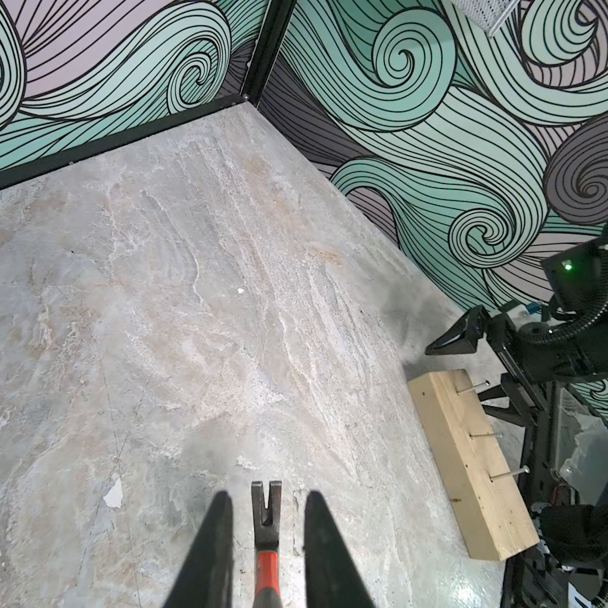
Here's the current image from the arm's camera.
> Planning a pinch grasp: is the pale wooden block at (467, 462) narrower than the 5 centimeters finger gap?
No
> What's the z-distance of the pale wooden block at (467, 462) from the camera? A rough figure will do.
Around 42 centimeters
